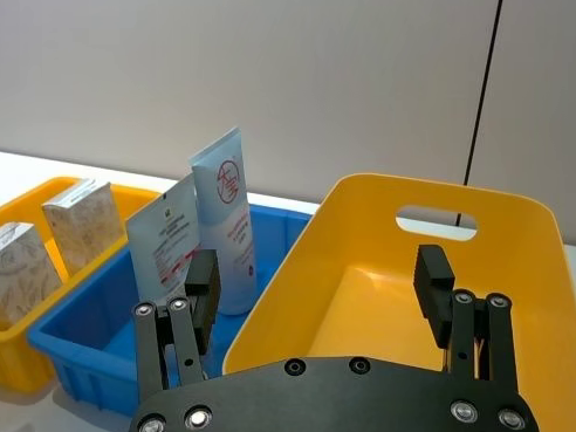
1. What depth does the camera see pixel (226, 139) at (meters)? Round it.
0.39 meters.
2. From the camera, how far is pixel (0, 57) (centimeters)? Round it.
73 centimeters.
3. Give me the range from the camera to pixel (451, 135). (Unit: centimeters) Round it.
54 centimeters.
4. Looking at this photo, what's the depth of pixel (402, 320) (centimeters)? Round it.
46 centimeters.
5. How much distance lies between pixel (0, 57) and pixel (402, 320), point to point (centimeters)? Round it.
72 centimeters.
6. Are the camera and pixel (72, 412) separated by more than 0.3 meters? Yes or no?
Yes.
